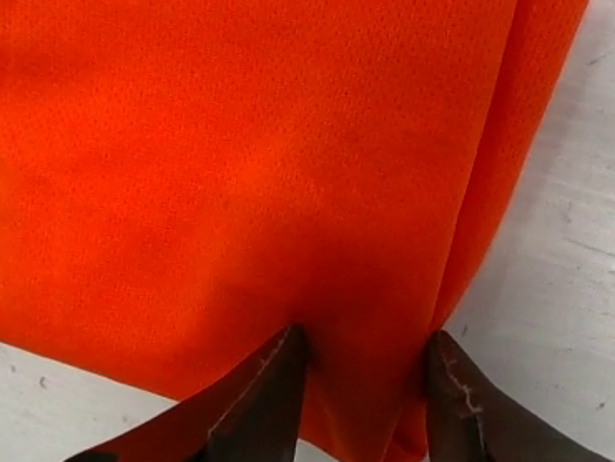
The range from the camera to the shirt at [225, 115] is 14 cm.
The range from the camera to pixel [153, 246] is 15 cm.
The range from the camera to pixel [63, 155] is 16 cm.
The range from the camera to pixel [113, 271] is 16 cm.
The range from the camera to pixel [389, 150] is 13 cm.
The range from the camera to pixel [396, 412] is 14 cm.
